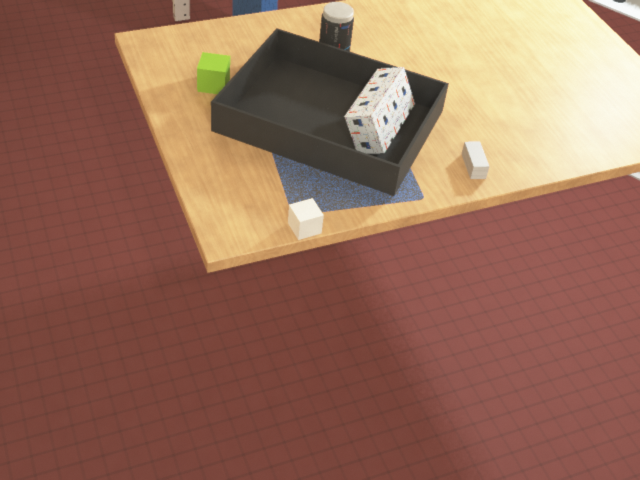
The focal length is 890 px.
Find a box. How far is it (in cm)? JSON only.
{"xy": [380, 110], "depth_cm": 175.1}
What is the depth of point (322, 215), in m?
1.609
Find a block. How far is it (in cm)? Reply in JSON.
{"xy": [475, 160], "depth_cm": 176.9}
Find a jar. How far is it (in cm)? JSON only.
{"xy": [337, 25], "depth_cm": 191.5}
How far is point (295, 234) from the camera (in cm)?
163.3
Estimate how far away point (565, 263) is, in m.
2.851
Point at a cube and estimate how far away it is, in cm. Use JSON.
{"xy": [305, 219], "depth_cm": 159.8}
